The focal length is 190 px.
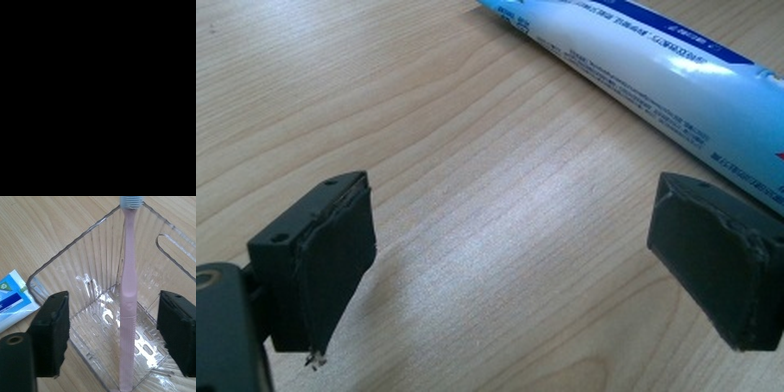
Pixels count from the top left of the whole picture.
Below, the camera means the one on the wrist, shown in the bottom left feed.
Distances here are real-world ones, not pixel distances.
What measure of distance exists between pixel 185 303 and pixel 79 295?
111 mm

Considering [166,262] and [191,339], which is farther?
[166,262]

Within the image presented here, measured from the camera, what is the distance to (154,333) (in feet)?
0.661

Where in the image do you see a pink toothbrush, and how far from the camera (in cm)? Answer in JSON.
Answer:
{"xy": [129, 298], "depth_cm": 13.6}

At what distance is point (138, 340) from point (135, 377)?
0.121 feet

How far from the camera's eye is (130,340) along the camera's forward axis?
0.139m

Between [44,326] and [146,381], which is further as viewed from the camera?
[146,381]

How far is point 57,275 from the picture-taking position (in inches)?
4.99

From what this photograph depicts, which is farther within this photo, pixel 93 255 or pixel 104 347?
pixel 104 347

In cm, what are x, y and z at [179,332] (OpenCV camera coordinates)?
(3.5, 1.6, 8.0)

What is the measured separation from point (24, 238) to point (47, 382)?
0.181 m

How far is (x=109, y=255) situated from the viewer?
0.521 feet

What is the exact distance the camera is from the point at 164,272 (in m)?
0.143

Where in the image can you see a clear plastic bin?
(193, 273)

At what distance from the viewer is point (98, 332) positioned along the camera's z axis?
8.04 inches

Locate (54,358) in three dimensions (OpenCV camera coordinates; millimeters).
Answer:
(-17, 25, 73)

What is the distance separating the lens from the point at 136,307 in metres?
0.140

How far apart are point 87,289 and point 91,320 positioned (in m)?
0.043

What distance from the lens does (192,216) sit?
0.257m
